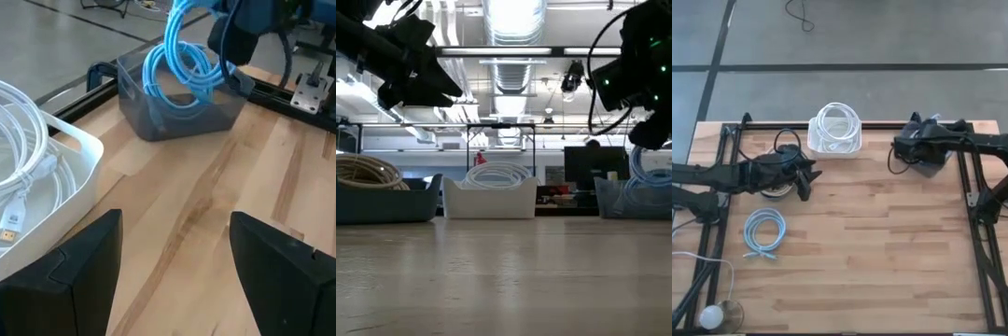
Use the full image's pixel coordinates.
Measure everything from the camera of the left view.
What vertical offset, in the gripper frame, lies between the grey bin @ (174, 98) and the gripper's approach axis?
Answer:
Up by 0.2 inches
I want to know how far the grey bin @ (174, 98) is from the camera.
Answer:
Approx. 17.8 inches
